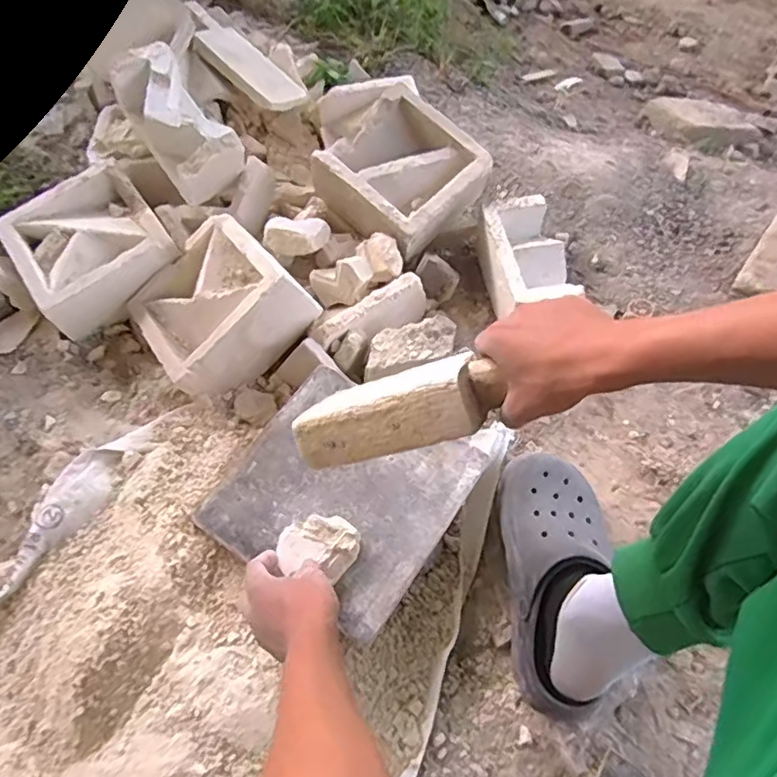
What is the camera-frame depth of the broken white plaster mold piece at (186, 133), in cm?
89.2
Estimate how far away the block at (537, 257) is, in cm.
89.1
